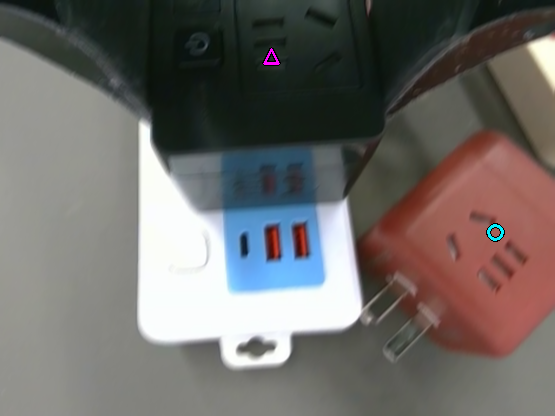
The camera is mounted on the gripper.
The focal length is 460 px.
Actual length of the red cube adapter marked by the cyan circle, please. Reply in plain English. Maybe 0.092 metres.
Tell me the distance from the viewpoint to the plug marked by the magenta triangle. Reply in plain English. About 0.117 metres from the camera.
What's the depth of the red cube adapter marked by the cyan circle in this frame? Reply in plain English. The camera is 0.149 metres from the red cube adapter marked by the cyan circle.
